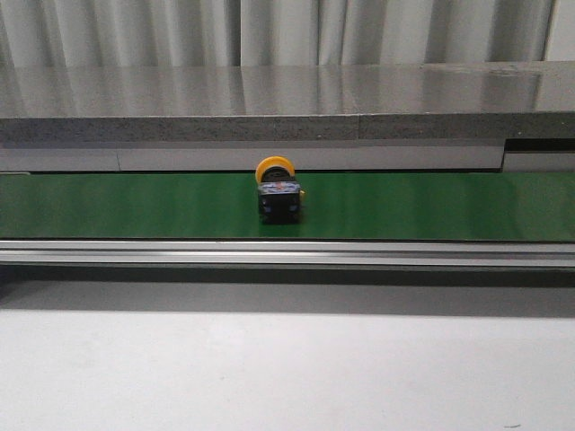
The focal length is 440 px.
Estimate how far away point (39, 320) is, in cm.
37.4
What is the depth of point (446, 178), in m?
0.466
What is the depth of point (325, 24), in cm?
119.3
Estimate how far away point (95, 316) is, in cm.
37.7
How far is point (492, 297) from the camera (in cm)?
39.0
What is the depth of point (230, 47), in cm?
123.3
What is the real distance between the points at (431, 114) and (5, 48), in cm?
132.7
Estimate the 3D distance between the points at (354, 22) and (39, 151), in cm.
85.0
